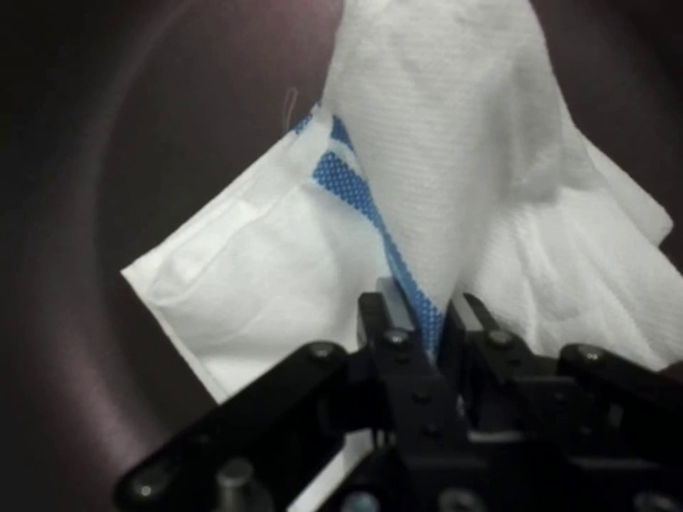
### Depth comparison between the spot at (543, 390) and the spot at (371, 81): which is farther?
A) the spot at (371, 81)
B) the spot at (543, 390)
A

